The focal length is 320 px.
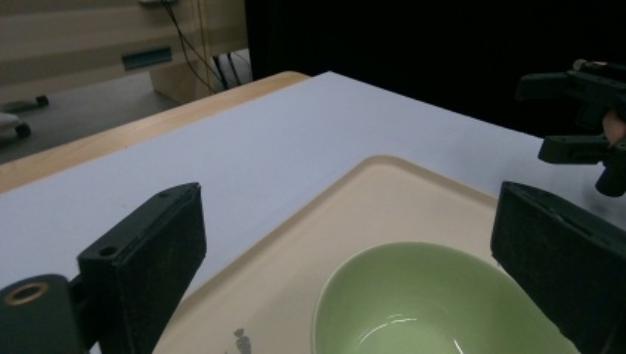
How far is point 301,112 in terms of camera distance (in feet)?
1.537

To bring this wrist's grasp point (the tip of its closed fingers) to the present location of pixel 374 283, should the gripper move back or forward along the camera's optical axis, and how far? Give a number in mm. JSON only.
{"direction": "forward", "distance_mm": 80}

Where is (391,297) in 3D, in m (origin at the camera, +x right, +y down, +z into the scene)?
(0.050, 0.076, 0.200)

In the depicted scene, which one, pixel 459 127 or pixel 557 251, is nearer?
pixel 557 251

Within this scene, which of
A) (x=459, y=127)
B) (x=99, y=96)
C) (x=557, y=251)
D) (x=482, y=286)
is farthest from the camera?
(x=99, y=96)

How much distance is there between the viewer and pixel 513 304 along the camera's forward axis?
167mm

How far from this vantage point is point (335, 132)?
1.405ft

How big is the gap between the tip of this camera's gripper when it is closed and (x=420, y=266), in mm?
107

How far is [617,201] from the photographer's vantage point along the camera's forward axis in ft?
1.107

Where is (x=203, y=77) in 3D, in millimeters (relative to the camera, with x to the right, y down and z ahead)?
(-499, -456, 1466)

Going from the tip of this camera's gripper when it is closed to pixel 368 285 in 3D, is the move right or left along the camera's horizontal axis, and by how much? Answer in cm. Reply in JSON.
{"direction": "right", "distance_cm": 2.3}

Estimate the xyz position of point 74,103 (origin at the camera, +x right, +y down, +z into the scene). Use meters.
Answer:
(-1.205, -0.368, 1.611)

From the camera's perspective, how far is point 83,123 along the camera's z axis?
1.465 meters

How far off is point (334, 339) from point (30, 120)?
186.6 centimetres

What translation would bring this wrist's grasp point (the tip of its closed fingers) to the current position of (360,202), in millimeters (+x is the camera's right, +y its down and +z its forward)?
(37, 19, 199)

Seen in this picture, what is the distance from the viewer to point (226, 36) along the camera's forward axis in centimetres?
145.1

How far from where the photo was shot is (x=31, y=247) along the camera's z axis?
24.7 centimetres

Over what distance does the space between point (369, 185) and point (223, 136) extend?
19.1 cm

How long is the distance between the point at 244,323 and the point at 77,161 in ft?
0.989

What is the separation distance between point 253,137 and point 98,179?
6.75 inches

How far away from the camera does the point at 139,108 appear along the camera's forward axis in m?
1.621

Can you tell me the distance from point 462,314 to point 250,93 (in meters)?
0.471

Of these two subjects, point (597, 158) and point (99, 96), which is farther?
point (99, 96)

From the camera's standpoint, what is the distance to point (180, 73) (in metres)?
1.565

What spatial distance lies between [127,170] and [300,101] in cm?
26.8

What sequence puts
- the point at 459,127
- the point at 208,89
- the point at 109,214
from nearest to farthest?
the point at 109,214, the point at 459,127, the point at 208,89

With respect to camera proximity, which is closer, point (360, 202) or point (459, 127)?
point (360, 202)
